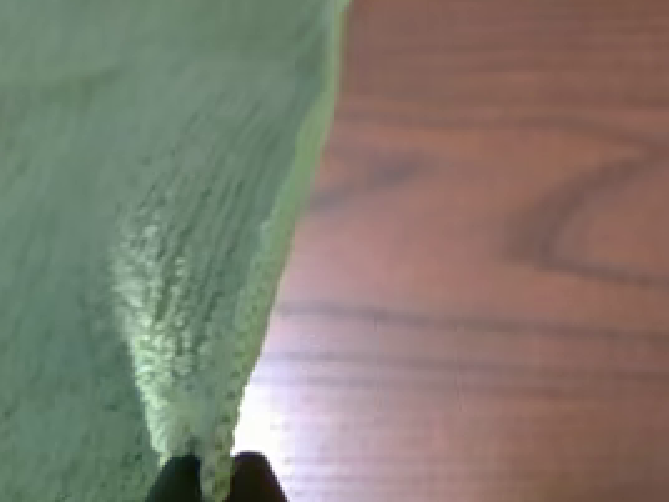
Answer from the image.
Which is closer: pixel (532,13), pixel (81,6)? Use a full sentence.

Comparing how far pixel (532,13) and pixel (81,6) are from the camera, the nearer is pixel (81,6).

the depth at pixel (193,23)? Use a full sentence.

From the lens, pixel (193,23) is about 0.261 m away.

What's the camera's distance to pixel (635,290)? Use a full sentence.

The camera is separated from pixel (635,290) by 0.331 m.

